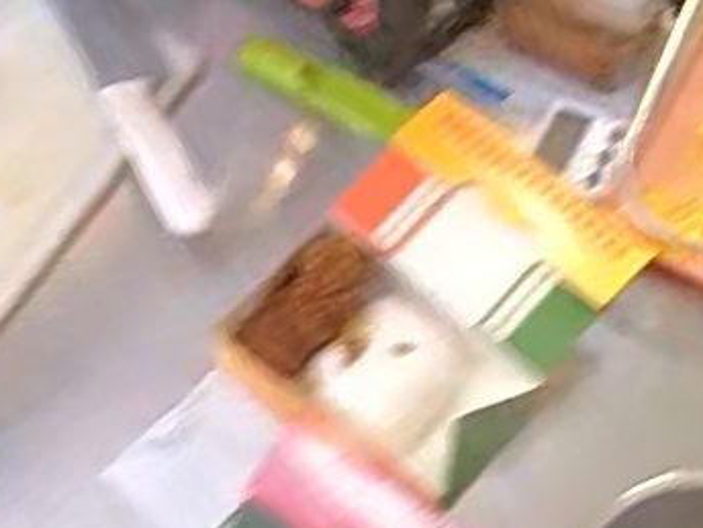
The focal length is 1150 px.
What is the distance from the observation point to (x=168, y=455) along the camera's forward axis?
723 mm

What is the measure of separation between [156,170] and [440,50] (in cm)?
24.2

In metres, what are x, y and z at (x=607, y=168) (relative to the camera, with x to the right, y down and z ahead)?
(0.180, -0.066, 0.809)

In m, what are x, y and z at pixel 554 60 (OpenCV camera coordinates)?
(0.152, -0.151, 0.870)

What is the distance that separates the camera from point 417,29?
843mm

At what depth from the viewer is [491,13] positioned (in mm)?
879

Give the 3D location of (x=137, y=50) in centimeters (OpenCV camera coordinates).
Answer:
(-15.3, -15.3, 86.3)

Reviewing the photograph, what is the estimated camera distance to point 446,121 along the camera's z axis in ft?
2.497

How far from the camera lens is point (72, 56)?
0.869 metres

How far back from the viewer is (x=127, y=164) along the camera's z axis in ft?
2.674

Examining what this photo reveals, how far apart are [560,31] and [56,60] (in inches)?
14.53

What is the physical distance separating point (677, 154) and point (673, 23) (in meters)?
0.095

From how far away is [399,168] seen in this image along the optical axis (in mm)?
747

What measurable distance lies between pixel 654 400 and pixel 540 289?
14.5cm

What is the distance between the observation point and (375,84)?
0.881 metres

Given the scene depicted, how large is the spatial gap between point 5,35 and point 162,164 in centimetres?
18.3

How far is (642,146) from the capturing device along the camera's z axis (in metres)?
0.817
